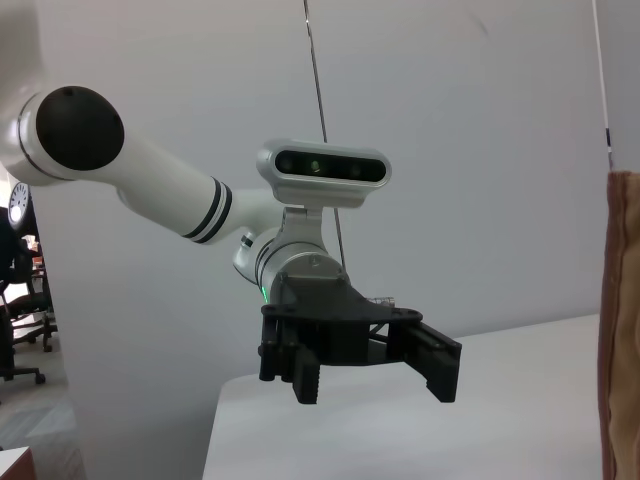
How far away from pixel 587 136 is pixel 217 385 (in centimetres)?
62.4

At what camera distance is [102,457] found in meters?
0.846

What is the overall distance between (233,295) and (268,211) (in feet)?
1.069

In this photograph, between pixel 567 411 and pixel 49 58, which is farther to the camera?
pixel 49 58

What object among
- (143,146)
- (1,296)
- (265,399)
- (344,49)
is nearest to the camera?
(143,146)

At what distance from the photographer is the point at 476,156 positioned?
0.843 m

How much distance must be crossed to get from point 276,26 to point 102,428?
0.594m

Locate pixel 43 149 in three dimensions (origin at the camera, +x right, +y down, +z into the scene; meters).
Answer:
(-0.193, -0.063, 0.417)

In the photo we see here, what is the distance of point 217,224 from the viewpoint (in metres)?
0.514

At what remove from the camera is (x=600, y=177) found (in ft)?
2.829

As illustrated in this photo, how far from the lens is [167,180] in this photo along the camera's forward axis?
0.480 metres

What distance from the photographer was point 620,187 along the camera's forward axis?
0.932ft

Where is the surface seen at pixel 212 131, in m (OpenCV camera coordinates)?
(-0.152, -0.146, 0.805)

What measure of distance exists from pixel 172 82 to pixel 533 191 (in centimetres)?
51.4

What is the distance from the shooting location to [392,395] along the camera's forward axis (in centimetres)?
66.8

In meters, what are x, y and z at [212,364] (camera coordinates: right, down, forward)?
(-0.159, 0.172, 0.847)

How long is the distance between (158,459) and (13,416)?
304.6cm

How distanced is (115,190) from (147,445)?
356mm

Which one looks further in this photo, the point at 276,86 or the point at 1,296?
the point at 1,296

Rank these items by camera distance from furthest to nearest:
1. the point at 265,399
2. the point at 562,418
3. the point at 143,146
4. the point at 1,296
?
1. the point at 1,296
2. the point at 265,399
3. the point at 562,418
4. the point at 143,146

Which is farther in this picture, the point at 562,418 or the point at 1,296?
the point at 1,296

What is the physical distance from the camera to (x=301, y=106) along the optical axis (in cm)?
81.3

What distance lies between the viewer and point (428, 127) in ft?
2.734
